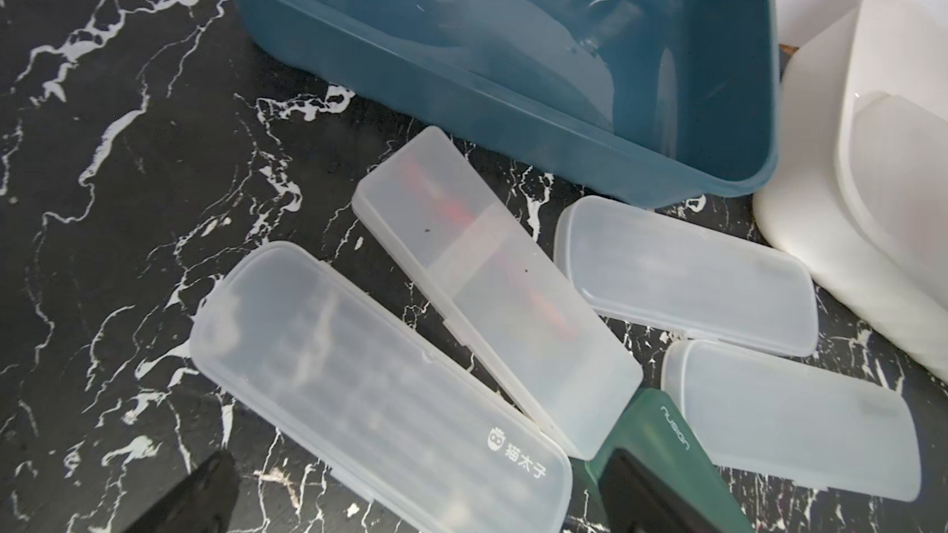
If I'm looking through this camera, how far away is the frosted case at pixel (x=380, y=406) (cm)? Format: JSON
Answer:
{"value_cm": 20.0}
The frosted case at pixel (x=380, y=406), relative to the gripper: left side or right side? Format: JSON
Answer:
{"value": "left"}
